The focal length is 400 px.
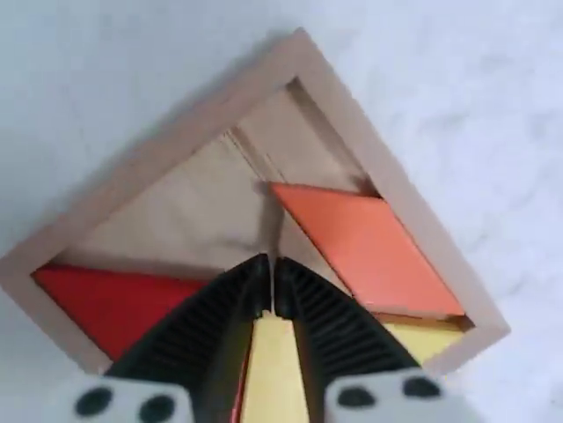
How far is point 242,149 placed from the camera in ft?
0.383

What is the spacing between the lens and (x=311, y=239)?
12.1 cm

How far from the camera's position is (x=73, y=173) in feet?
0.394

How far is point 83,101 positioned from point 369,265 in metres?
0.097

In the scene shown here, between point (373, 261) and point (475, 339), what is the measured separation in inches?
1.68

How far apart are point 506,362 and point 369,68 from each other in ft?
0.361

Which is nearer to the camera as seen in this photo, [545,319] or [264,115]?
[264,115]

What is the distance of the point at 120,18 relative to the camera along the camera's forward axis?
111 millimetres

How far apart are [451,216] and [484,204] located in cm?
1.1

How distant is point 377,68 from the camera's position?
0.116m

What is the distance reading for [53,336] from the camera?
0.414 ft

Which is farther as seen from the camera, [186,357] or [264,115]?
[264,115]

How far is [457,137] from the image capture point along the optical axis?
0.121m

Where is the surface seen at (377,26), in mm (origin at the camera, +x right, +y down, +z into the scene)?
(25, -53, 114)

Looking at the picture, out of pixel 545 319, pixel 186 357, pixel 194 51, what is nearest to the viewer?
pixel 186 357

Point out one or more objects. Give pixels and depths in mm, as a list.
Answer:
- orange parallelogram (365, 248): 121 mm
- square wooden tray (365, 154): 120 mm
- red triangle (115, 300): 125 mm

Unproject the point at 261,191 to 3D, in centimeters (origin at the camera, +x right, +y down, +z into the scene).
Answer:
(-0.9, -0.6, 12.1)

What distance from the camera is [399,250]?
0.398 ft
